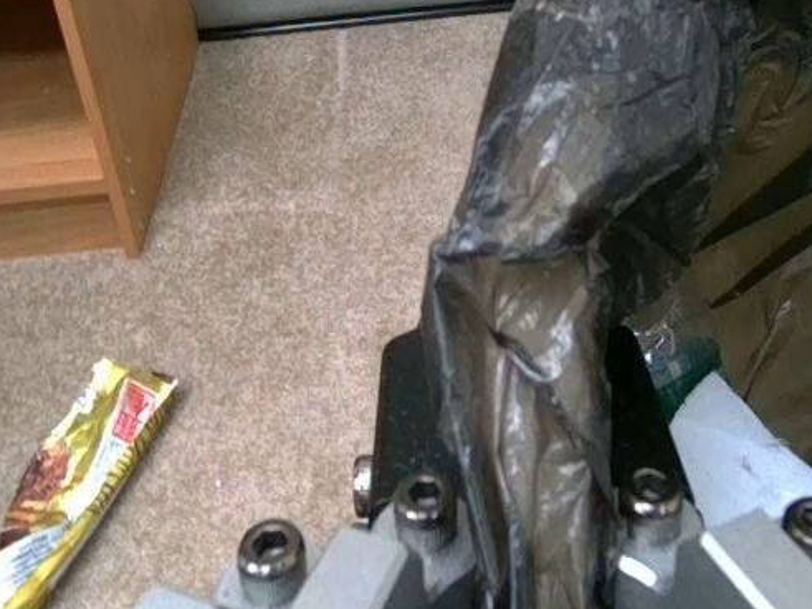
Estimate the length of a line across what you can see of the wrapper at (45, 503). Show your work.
Actual size: about 5.5 cm
Opposite edges: (19, 485), (89, 535)
Size in pixels = sqrt((89 - 19)^2 + (535 - 485)^2) = 86 px
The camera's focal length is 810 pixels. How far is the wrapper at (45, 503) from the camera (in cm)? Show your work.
Depth = focal length * actual size / size in pixels = 810 * 5.5 / 86 = 51.8 cm
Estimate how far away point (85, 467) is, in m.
0.523
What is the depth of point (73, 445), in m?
0.528
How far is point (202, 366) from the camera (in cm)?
58.9
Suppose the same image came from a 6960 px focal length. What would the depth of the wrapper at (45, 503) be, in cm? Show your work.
Depth = focal length * actual size / size in pixels = 6960 * 5.5 / 86 = 445.1 cm
